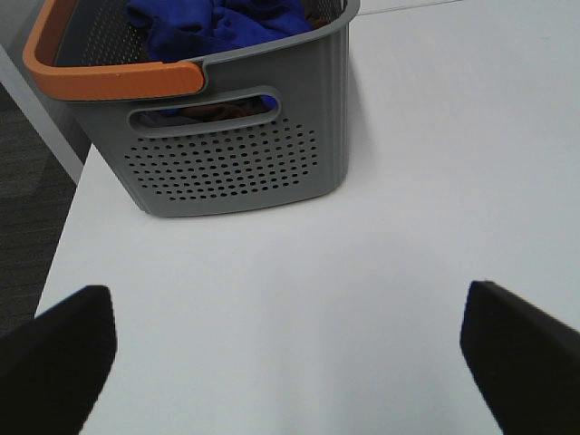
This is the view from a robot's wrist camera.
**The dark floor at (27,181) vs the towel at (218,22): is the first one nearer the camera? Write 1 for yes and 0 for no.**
0

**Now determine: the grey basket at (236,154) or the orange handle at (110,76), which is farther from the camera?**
grey basket

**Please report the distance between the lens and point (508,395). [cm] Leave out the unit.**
10.1

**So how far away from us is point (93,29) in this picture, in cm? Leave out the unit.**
46.8

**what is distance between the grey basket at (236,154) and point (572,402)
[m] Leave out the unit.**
0.336

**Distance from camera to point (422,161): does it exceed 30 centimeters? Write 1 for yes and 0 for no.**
1

